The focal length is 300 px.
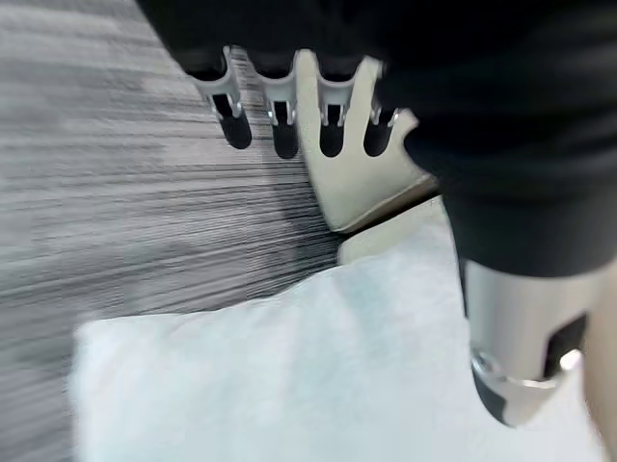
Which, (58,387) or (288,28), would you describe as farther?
(58,387)

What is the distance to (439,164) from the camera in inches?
2.38

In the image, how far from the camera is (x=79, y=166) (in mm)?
459

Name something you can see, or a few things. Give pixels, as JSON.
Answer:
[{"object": "cushion", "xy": [289, 374]}]

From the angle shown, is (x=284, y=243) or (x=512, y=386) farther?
(x=284, y=243)

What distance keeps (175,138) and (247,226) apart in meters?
0.203

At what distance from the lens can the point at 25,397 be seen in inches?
13.65

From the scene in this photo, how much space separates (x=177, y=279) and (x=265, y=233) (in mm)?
188

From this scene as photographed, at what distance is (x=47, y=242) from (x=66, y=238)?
0.067 feet

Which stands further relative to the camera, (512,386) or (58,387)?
(58,387)

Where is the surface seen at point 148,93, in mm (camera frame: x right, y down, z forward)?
(-298, -278, 544)

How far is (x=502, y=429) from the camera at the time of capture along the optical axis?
19.8cm

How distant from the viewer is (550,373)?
0.071m

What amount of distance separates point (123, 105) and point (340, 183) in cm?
41.5

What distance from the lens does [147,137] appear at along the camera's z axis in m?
0.524

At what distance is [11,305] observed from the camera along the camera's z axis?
1.205ft

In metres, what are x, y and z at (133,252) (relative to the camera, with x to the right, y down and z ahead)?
(-0.281, 0.007, 0.469)

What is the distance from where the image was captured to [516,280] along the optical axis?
0.063 metres
